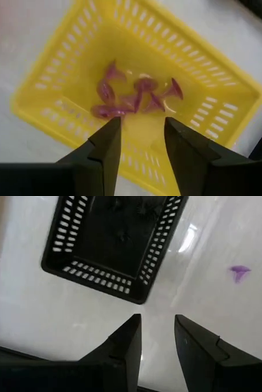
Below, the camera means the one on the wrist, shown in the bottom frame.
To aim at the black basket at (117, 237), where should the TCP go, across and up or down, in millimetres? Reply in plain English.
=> Go 40 mm left and 38 mm up.
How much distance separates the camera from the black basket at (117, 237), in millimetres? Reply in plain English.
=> It's roughly 229 mm from the lens.
